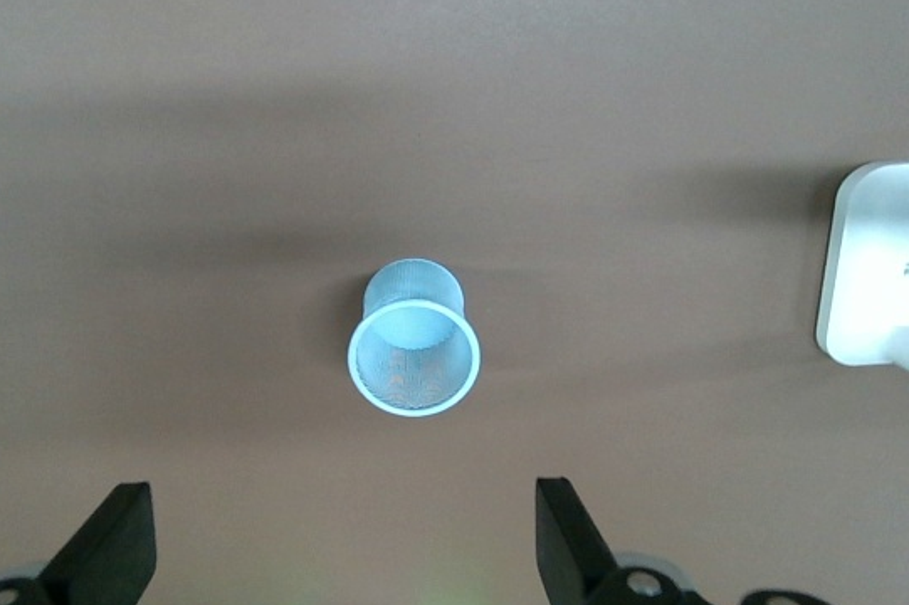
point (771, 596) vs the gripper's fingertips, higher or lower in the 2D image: Lower.
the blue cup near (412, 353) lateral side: Right.
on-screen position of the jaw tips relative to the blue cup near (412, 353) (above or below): Below.
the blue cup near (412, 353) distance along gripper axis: 14 inches.
